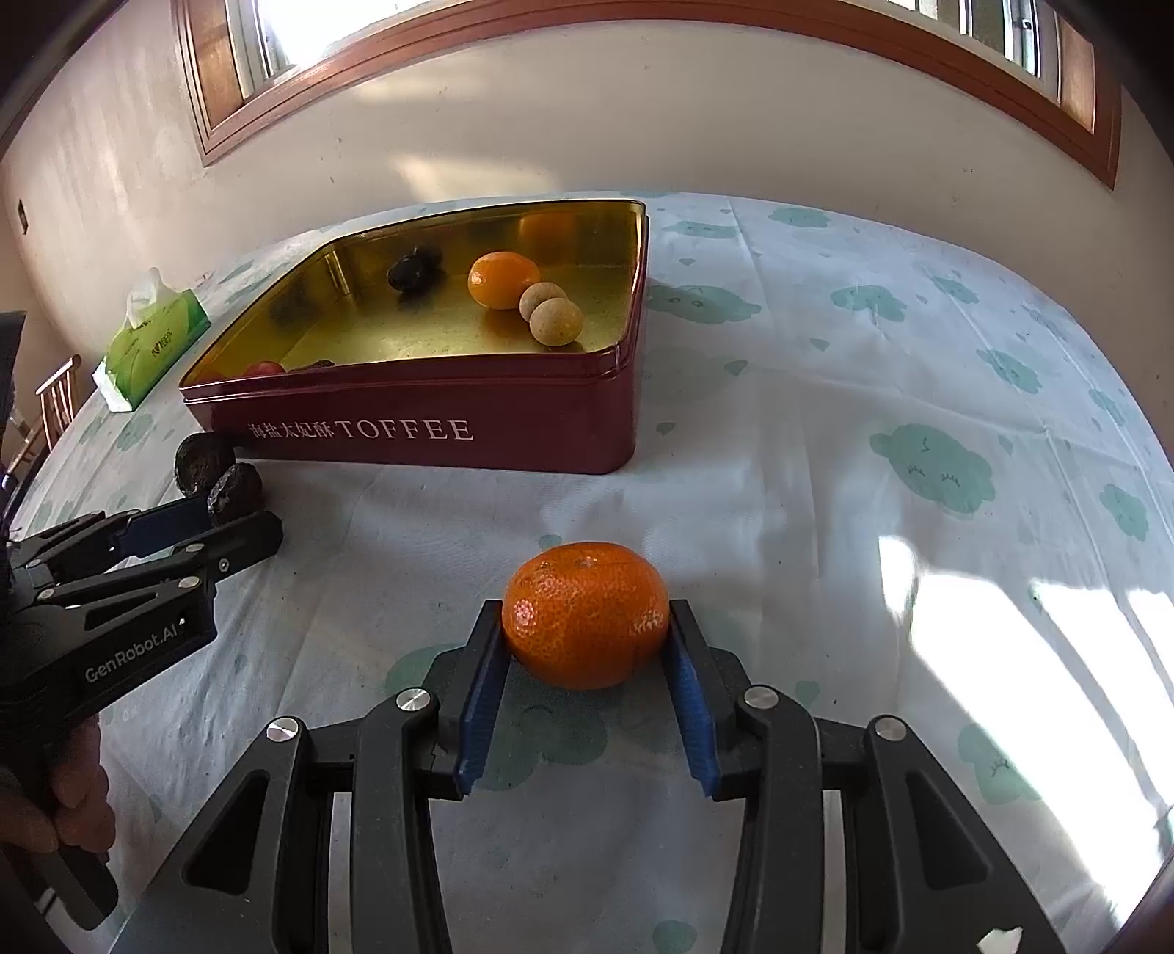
Is the dark fruit located at [238, 494] the wrong answer to 'which is more to the right in this image, the dark fruit located at [238, 494] or the orange fruit located at [585, 610]?'
Answer:
Yes.
Compared with the dark fruit located at [238, 494], does the orange fruit located at [585, 610] need the focus ring turned more toward minimum focus?
Answer:
Yes.
If a depth image from this camera shows near things brighter, would the dark fruit located at [238, 494] appear darker than the orange fruit located at [585, 610]?
Answer:
Yes.
If a robot asked for the rightmost of the dark fruit located at [238, 494] and the orange fruit located at [585, 610] picked the dark fruit located at [238, 494], did it make a mistake?
Answer:
Yes.
